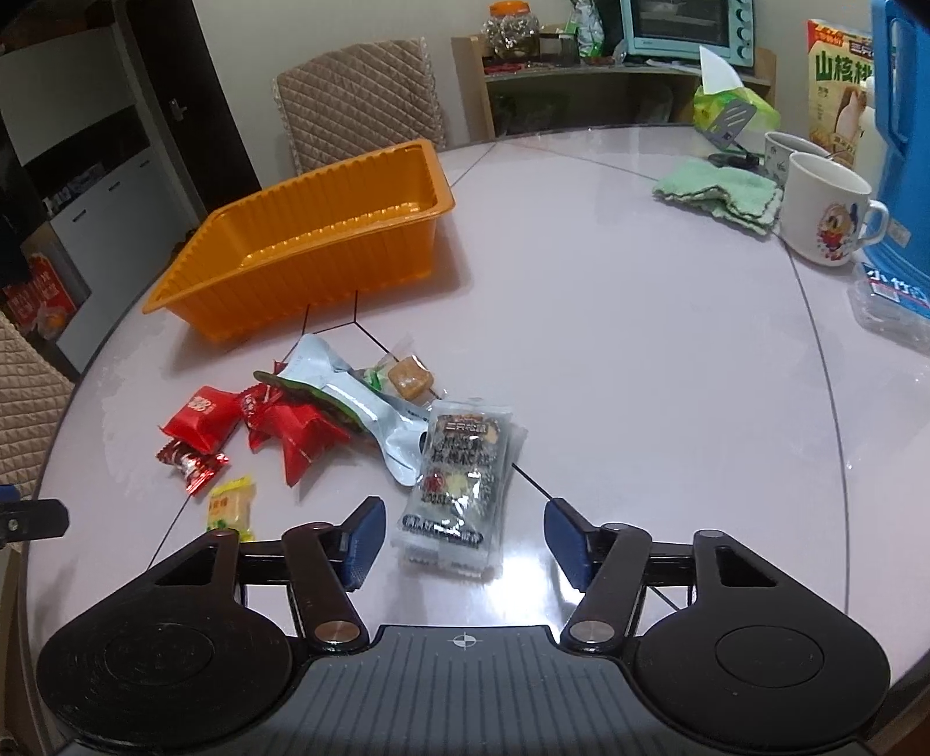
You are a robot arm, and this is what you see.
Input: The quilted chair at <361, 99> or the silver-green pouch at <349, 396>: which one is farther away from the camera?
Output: The quilted chair is further away.
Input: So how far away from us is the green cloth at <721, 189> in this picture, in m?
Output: The camera is 0.322 m from the green cloth at <721, 189>.
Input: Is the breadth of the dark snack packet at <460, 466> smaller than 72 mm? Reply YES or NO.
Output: YES
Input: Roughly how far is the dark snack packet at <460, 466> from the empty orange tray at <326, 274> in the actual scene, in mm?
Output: Best guess: 209 mm.
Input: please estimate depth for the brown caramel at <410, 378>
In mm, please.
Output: The camera is 247 mm from the brown caramel at <410, 378>.
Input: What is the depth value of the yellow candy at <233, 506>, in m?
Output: I'd say 0.219 m.
